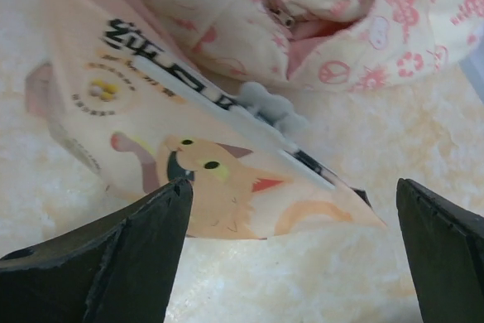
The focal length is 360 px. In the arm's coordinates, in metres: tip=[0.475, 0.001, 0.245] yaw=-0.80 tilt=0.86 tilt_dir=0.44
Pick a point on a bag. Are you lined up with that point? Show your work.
Bag: at (141, 118)
Where the gripper would land, going straight down: (239, 158)
Gap right in the picture ~ -0.063 m
Gap up in the picture ~ 0.027 m
Picture right, in the arm's axes = (cos(yaw), sin(yaw)) = (cos(-0.80), sin(-0.80)) = (0.697, -0.717)
Picture up, in the arm's axes = (-sin(yaw), cos(yaw)) = (0.717, 0.697)
Move = gap right * picture right + gap up * picture up = -0.063 * (0.697, -0.717) + 0.027 * (0.717, 0.697) = (-0.025, 0.064) m
Goal = tip + move = (0.475, 0.001) + (-0.025, 0.064) = (0.450, 0.065) m
Distance to move = sqrt((-0.025)**2 + 0.064**2) = 0.069 m
Lined up (within 0.02 m)? 0.069 >= 0.02, so no
